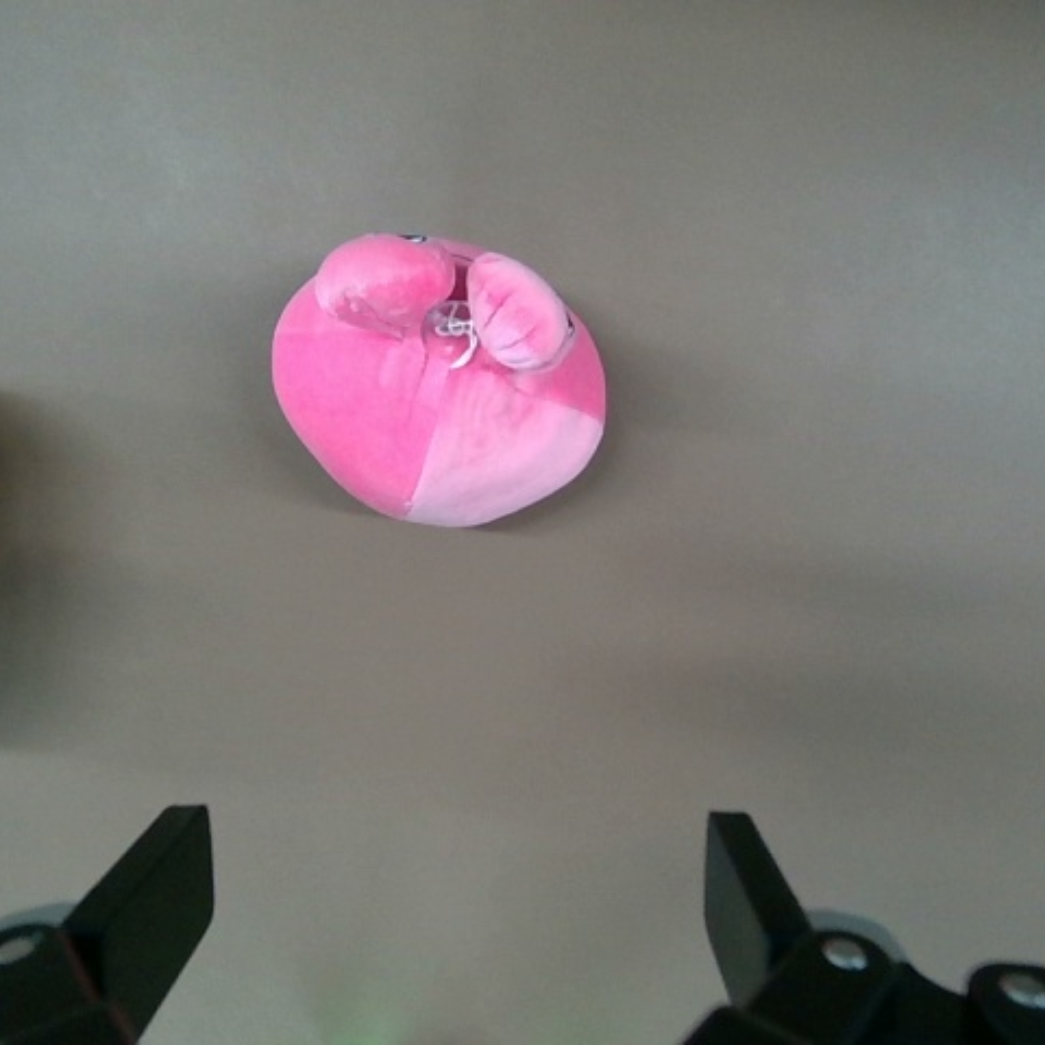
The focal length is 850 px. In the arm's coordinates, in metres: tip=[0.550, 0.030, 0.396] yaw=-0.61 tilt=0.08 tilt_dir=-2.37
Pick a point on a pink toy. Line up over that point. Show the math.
Pink toy: at (438, 375)
Going straight down, the gripper lands at: (510, 497)
Offset right in the picture ≈ -0.028 m
Offset up in the picture ≈ 0.083 m
Picture right, in the arm's axes = (cos(yaw), sin(yaw)) = (cos(-0.61), sin(-0.61)) = (0.820, -0.573)
Picture up, in the arm's axes = (-sin(yaw), cos(yaw)) = (0.573, 0.820)
Move = offset right × picture right + offset up × picture up = -0.028 × (0.820, -0.573) + 0.083 × (0.573, 0.820) = (0.025, 0.084) m
Target = tip + move = (0.550, 0.030) + (0.025, 0.084) = (0.575, 0.114) m
Distance to move = √(0.025² + 0.084²) = 0.088 m
Lined up to begin with (within 0.02 m)? 0.088 ≥ 0.02, so no
